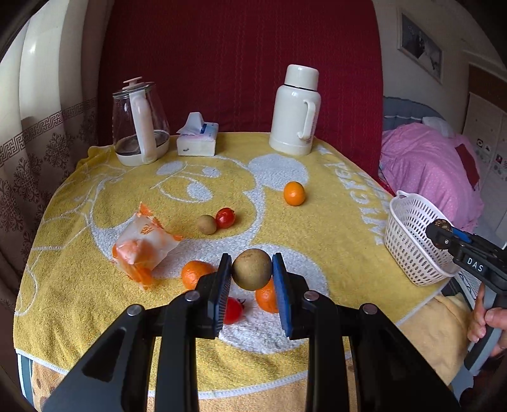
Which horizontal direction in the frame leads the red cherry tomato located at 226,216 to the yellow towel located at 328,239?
right
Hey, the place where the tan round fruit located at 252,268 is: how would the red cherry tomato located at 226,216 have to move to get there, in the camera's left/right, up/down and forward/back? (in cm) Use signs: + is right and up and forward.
3.6, -2.5, -15.9
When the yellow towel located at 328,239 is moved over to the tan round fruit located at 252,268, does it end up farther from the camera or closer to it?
closer
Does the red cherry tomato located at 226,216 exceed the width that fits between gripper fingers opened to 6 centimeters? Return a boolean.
false
